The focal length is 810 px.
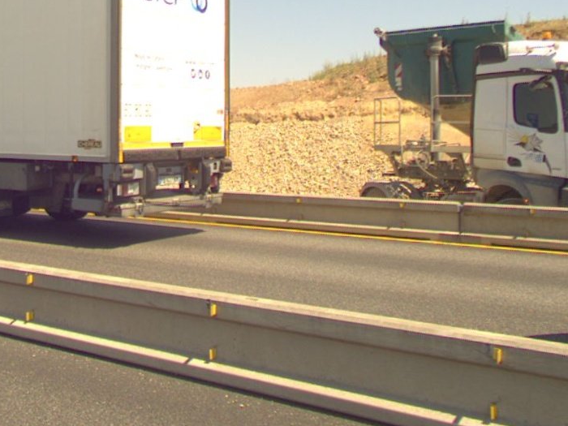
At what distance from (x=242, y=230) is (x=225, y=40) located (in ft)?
11.0

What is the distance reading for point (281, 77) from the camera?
11245mm

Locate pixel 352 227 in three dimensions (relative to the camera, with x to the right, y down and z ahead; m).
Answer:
(0.90, 0.19, 11.98)

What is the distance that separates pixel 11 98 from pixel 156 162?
8.29 feet

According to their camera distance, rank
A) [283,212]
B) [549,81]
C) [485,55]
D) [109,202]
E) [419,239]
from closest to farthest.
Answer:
[109,202], [419,239], [283,212], [549,81], [485,55]

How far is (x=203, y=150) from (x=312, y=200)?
3.06 metres

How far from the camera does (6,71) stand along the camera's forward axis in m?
10.3

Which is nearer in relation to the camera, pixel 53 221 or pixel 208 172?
pixel 208 172

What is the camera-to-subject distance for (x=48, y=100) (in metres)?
9.99

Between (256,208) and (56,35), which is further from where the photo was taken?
(256,208)

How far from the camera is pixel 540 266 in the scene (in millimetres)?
9810

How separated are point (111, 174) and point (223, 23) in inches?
90.7

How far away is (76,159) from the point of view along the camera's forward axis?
9865 millimetres

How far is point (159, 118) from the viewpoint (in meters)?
9.22

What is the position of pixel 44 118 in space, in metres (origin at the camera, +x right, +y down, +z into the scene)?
(-3.02, -1.14, 10.04)

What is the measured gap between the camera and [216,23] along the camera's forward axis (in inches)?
383

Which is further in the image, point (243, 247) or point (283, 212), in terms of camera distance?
point (283, 212)

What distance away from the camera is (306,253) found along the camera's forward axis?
10.1 m

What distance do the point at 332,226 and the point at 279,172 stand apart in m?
1.39

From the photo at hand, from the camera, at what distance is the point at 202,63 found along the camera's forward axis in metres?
9.50

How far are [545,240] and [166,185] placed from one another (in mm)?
4607

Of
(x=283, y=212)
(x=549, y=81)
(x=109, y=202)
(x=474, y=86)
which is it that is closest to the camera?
(x=109, y=202)

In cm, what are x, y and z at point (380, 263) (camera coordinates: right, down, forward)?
(100, 52, 950)
